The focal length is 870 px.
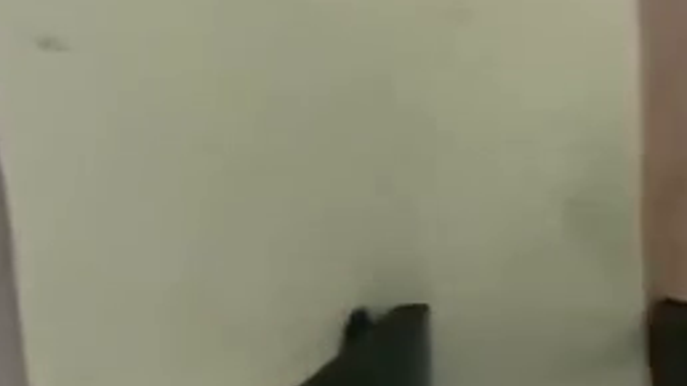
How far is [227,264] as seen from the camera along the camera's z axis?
0.339 ft

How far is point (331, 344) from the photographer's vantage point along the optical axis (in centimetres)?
10.4

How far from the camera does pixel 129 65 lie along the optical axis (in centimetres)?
10.0

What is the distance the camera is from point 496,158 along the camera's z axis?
9.6 centimetres

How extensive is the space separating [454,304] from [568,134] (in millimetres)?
24

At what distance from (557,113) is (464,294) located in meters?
0.023

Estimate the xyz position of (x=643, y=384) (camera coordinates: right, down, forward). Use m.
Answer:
(0.036, 0.023, 0.098)

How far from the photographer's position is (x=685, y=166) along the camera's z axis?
96mm

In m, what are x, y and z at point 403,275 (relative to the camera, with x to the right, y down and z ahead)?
(0.007, 0.010, 0.100)

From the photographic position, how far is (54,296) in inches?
4.22

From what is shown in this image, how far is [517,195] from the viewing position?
0.097 meters

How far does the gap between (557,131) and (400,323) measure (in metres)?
0.028

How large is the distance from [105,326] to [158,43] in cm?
3.4

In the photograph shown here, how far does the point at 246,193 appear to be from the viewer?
0.333ft

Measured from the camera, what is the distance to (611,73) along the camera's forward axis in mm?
92

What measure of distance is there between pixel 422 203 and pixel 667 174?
2.8cm

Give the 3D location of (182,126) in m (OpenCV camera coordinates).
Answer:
(-0.017, -0.007, 0.101)
